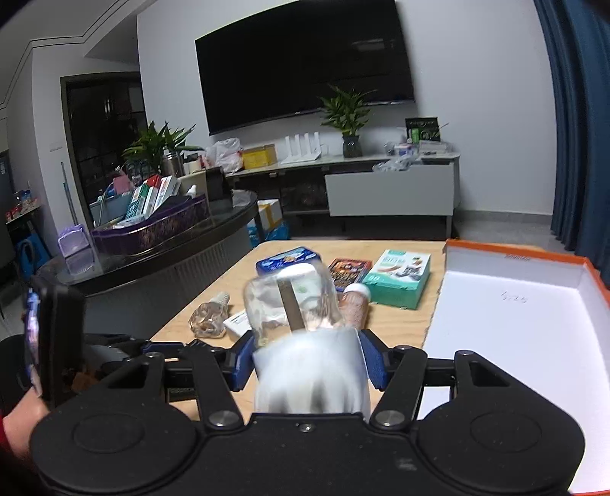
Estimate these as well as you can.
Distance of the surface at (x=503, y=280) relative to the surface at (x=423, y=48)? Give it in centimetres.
157.8 centimetres
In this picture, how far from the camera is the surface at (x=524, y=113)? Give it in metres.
1.093 metres
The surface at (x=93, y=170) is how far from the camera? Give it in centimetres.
256.0 centimetres
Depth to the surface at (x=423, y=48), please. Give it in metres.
1.167 metres
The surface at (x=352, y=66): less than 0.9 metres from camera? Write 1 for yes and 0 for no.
0
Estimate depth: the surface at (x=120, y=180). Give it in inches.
25.5 inches
